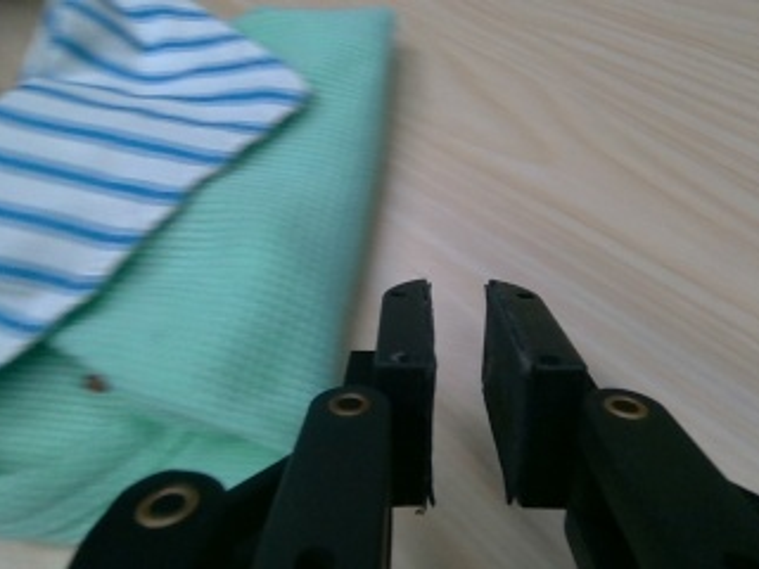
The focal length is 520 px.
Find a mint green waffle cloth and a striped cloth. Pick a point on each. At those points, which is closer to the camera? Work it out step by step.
Mint green waffle cloth: pixel (205, 337), depth: about 12.7 cm
Striped cloth: pixel (148, 93), depth: about 19.1 cm
Compare the depths: 12.7 < 19.1
Closer: mint green waffle cloth
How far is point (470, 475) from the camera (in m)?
0.121
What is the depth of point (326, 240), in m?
0.147
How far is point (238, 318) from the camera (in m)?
0.128
